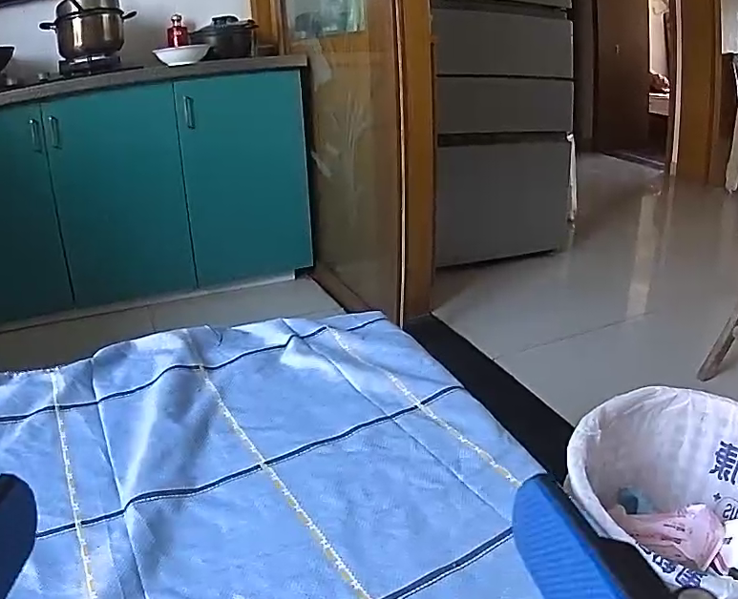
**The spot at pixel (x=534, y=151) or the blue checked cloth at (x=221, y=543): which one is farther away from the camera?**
The spot at pixel (x=534, y=151) is the more distant one.

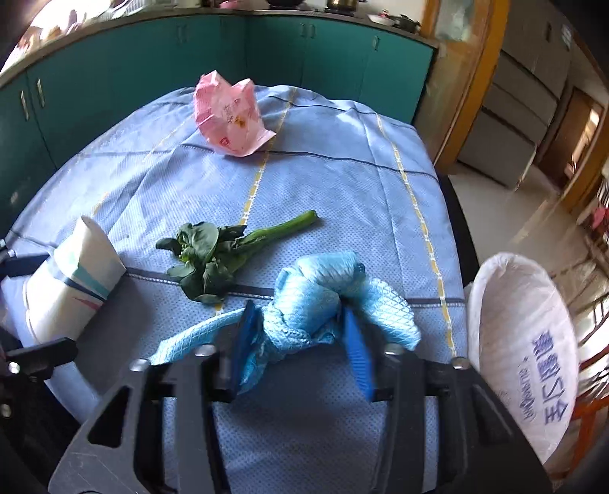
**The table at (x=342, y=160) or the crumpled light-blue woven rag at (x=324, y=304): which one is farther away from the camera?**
The table is the more distant one.

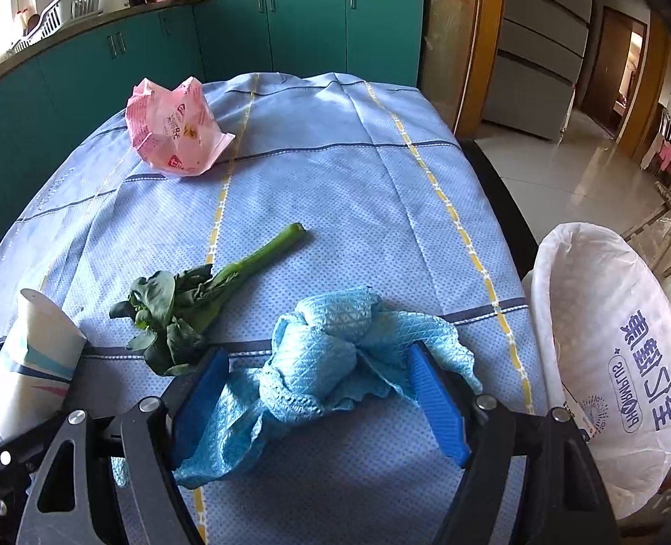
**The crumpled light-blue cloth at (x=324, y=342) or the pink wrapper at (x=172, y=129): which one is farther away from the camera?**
The pink wrapper is the more distant one.

